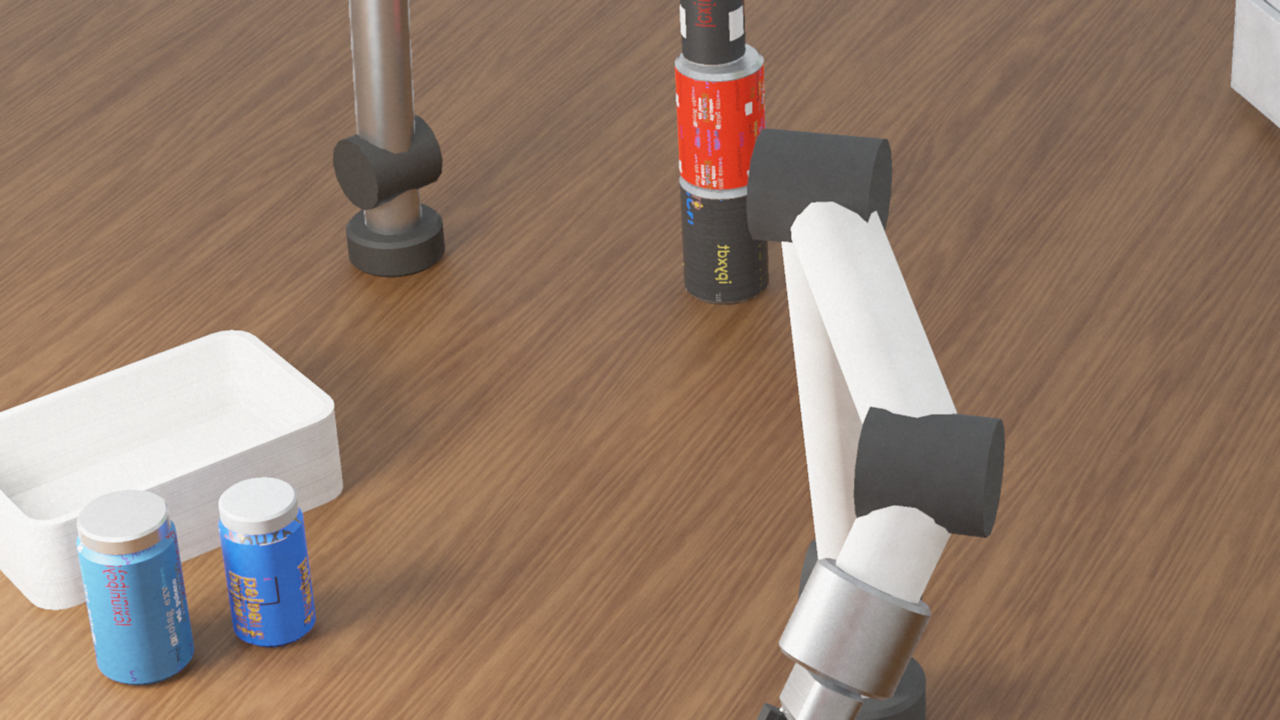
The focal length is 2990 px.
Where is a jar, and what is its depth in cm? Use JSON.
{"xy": [134, 587], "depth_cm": 210.7}
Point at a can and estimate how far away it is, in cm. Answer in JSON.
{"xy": [720, 247], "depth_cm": 255.1}
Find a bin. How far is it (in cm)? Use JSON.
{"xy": [155, 441], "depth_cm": 243.3}
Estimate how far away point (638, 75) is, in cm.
298.2
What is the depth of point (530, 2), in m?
3.14
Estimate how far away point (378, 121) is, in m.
2.59
